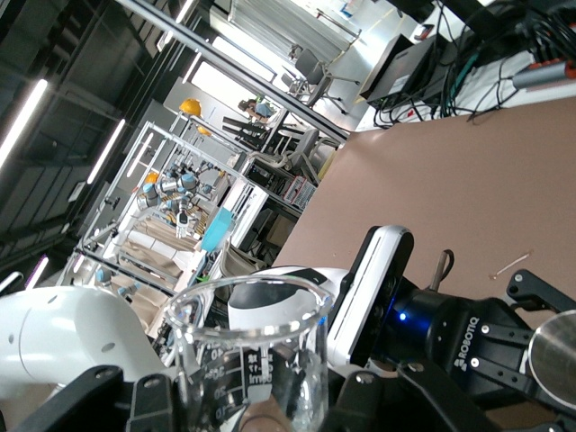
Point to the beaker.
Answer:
(254, 360)

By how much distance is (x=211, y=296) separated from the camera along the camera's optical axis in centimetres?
13.8

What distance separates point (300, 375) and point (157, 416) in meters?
0.039

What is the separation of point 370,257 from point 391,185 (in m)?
0.579

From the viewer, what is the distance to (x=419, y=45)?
99.8cm

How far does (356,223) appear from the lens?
89.0cm

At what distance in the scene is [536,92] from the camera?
556 millimetres

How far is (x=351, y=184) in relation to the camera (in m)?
1.052

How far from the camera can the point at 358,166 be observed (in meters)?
1.071

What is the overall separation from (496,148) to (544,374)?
46.6 centimetres

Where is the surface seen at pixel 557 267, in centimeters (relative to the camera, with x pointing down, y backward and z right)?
(5.6, -38.7, 30.0)

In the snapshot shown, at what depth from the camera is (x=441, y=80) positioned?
80.5 cm

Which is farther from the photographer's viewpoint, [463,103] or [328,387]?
[463,103]

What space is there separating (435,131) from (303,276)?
1.928 ft

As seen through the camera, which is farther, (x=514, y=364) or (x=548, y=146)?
(x=548, y=146)

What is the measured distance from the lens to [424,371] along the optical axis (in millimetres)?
102

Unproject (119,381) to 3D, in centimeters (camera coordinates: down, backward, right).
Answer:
(4.8, -10.0, -5.0)

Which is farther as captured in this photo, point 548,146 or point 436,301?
point 548,146
